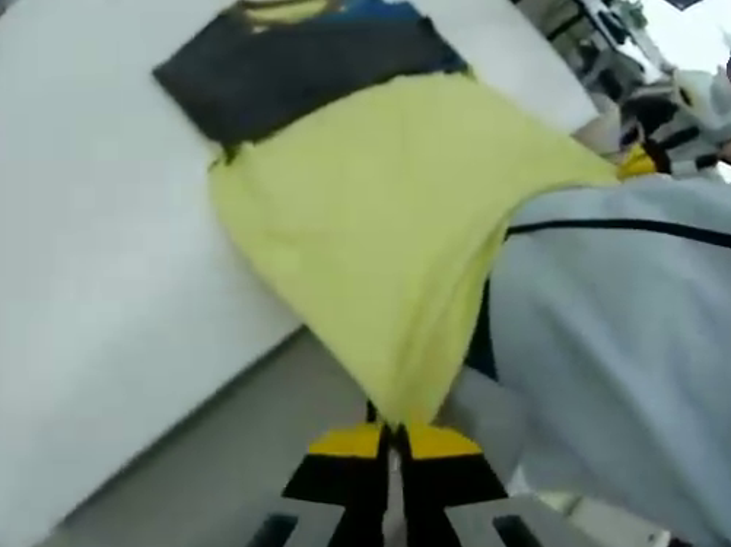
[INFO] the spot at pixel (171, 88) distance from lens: 8.1 inches
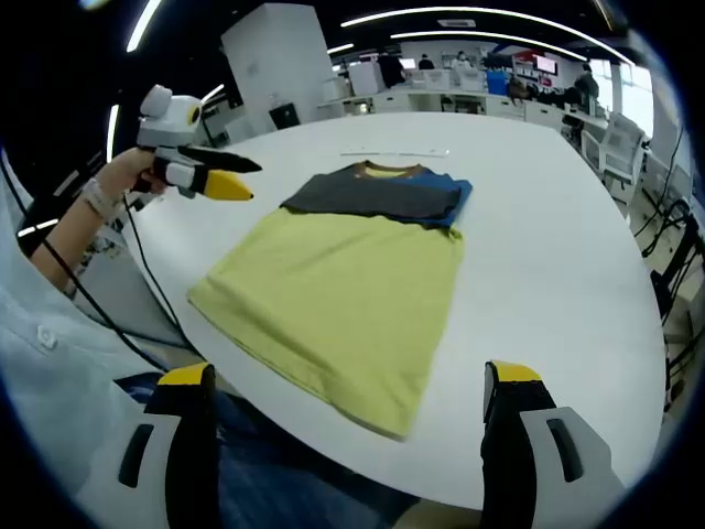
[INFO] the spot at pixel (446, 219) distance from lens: 11.4 inches
